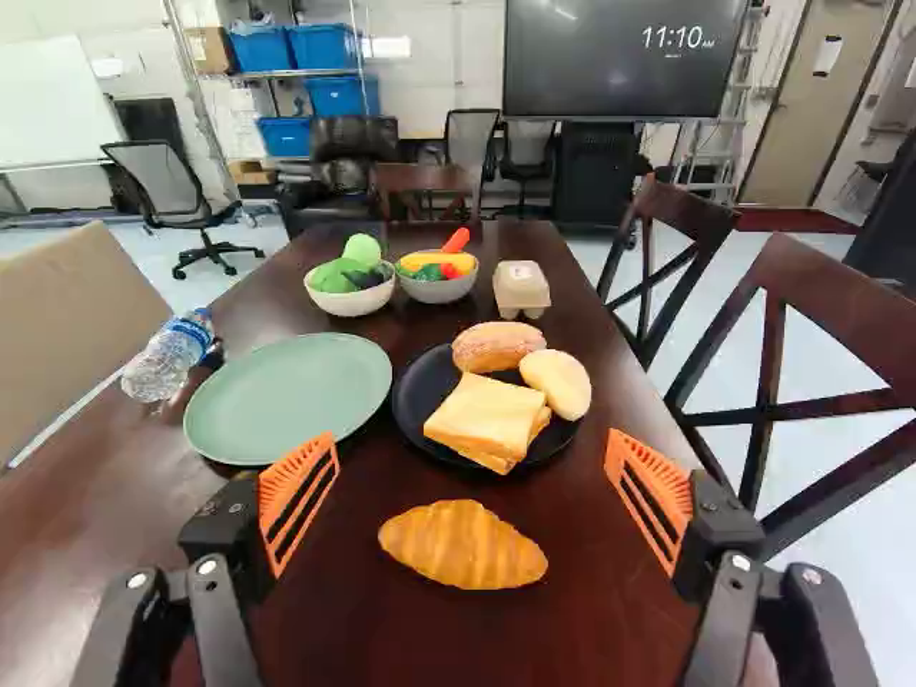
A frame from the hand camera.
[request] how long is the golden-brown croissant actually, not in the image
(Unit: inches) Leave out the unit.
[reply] 5
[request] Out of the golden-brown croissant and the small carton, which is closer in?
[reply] golden-brown croissant
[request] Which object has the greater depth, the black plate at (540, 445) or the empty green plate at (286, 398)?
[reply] empty green plate
